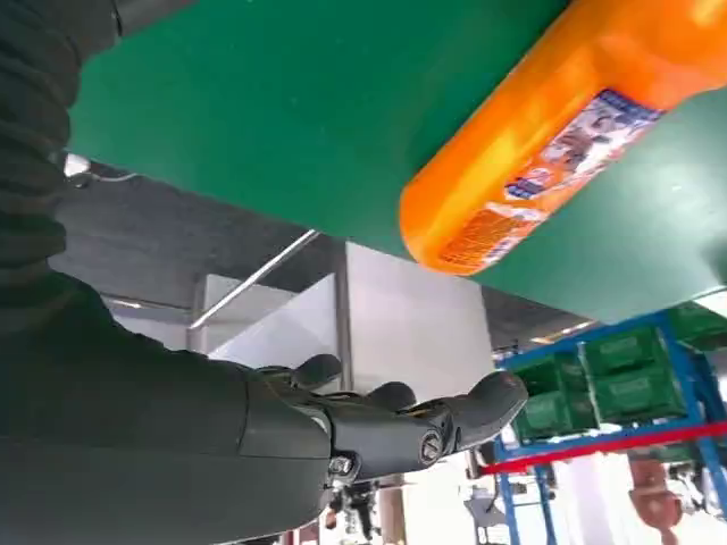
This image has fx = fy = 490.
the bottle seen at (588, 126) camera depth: 9.2 in
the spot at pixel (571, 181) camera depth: 10.5 in
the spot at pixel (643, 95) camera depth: 8.5 in
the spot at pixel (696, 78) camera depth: 8.0 in
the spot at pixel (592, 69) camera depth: 8.5 in
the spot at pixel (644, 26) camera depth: 7.7 in
